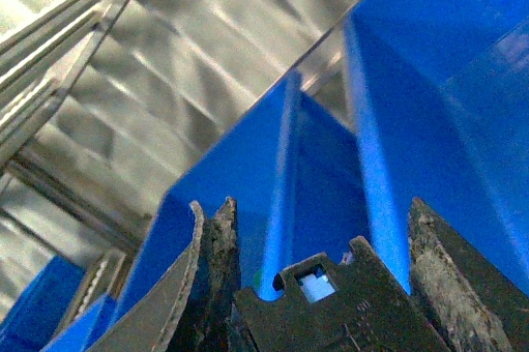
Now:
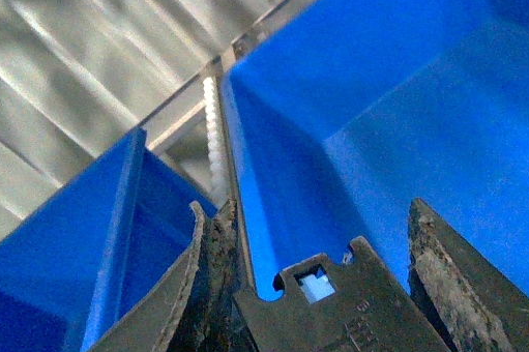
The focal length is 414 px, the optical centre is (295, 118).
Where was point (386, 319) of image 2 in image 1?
on the gripper
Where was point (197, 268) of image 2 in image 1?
on the gripper
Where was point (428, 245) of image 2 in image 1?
on the gripper
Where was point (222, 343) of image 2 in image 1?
on the gripper
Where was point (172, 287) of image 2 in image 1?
on the gripper
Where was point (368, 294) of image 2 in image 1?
on the gripper
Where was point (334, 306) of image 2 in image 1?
on the gripper
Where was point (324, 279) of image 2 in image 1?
on the gripper
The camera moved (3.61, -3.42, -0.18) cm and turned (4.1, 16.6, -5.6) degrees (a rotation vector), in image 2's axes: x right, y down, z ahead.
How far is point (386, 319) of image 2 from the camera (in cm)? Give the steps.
Match in image 1: it moves with the camera, so can't triangulate
Depth ≈ 7.2 cm
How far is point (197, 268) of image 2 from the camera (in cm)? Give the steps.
Match in image 1: it moves with the camera, so can't triangulate
Depth ≈ 7.3 cm
